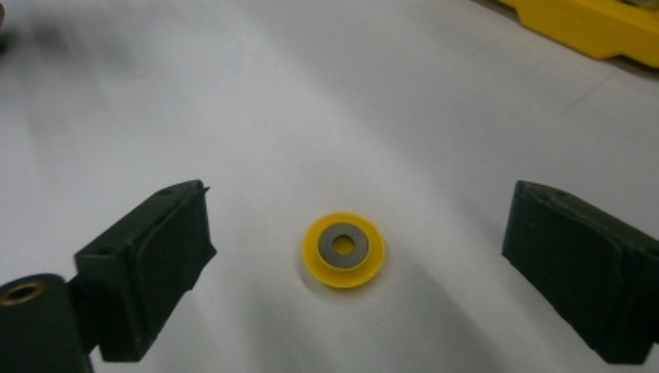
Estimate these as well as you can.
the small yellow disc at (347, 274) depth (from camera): 11.6 centimetres
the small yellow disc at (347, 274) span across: 2.8 centimetres
